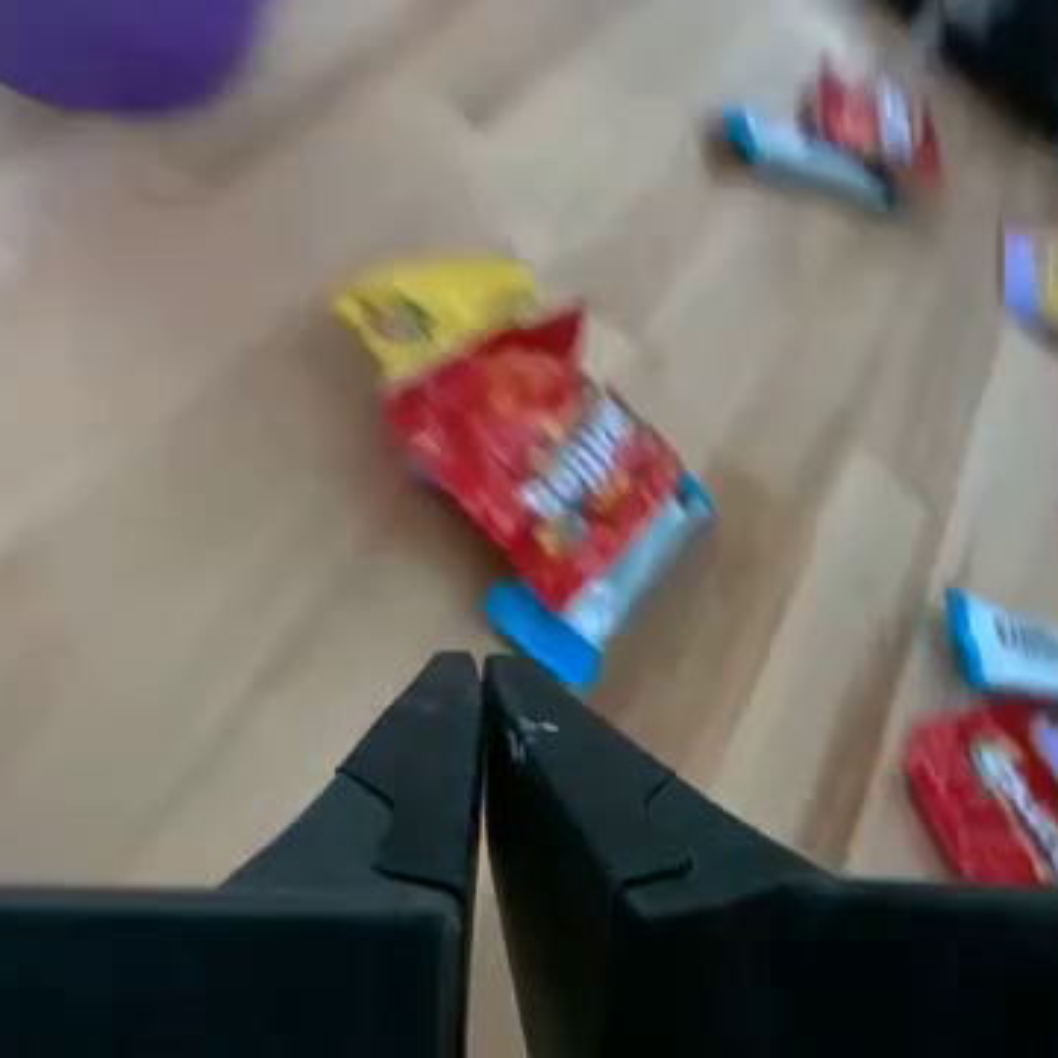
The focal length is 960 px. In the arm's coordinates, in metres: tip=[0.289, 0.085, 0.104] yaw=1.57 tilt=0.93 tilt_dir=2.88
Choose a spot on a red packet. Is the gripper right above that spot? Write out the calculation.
Red packet: at (991, 806)
Spot straight below the gripper: (272, 892)
Error right in the picture: about 0.209 m
Error up in the picture: about 0.034 m
Picture right, in the arm's axes = (cos(yaw), sin(yaw)) = (cos(1.57), sin(1.57)) = (0.001, 1.000)
Picture up, in the arm's axes = (-sin(yaw), cos(yaw)) = (-1.000, 0.001)
Move = error right * picture right + error up * picture up = 0.209 * (0.001, 1.000) + 0.034 * (-1.000, 0.001) = (-0.034, 0.209) m
Target = tip + move = (0.289, 0.085) + (-0.034, 0.209) = (0.255, 0.294) m
Distance to move = sqrt((-0.034)^2 + 0.209^2) = 0.212 m
Lined up (within 0.02 m)? 0.212 >= 0.02, so no
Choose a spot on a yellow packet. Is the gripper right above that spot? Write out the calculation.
Yellow packet: at (415, 307)
Spot straight below the gripper: (272, 892)
Error right in the picture: about 0.026 m
Error up in the picture: about 0.158 m
Picture right, in the arm's axes = (cos(yaw), sin(yaw)) = (cos(1.57), sin(1.57)) = (0.001, 1.000)
Picture up, in the arm's axes = (-sin(yaw), cos(yaw)) = (-1.000, 0.001)
Move = error right * picture right + error up * picture up = 0.026 * (0.001, 1.000) + 0.158 * (-1.000, 0.001) = (-0.158, 0.026) m
Target = tip + move = (0.289, 0.085) + (-0.158, 0.026) = (0.131, 0.111) m
Distance to move = sqrt((-0.158)^2 + 0.026^2) = 0.160 m
Lined up (within 0.02 m)? 0.160 >= 0.02, so no
